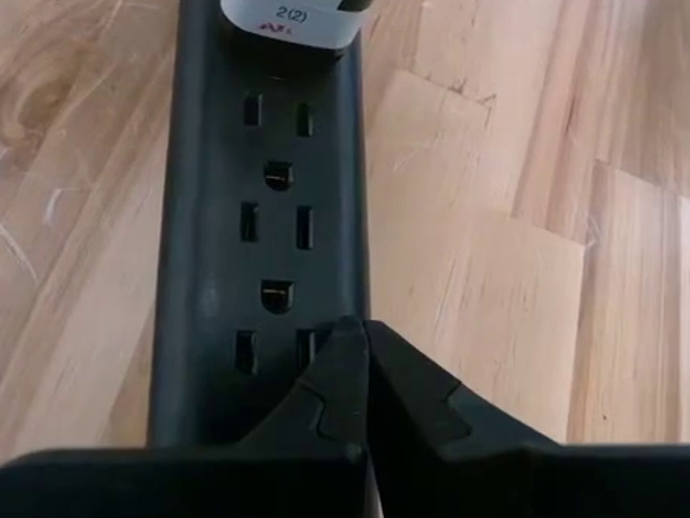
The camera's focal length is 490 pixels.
From this vantage point, how far off is the black power strip near [268, 207] in millimeters? Roughly is fine. Leave out the unit. 116
need distance point [681, 215] to point [645, 343]
In millimeters, please. Roughly is fine. Leave out the unit. 58
which one is more distant point [645, 343] or the charger block near [284, 2] point [645, 343]
Please give distance of the black power strip near [268, 207] from the charger block near [284, 2]. In millimeters, please. Roughly is fine. Leave out the unit. 48
Estimate the true distance between point [17, 26] and point [116, 361]. In millimeters, please. Roughly is fine. Leave out the unit. 101
Which is the more faraway one, point [576, 308] or point [681, 215]? point [681, 215]
How far away from the viewer does point [249, 75] sit in millimeters? Roughly is fine. Leave out the unit. 123
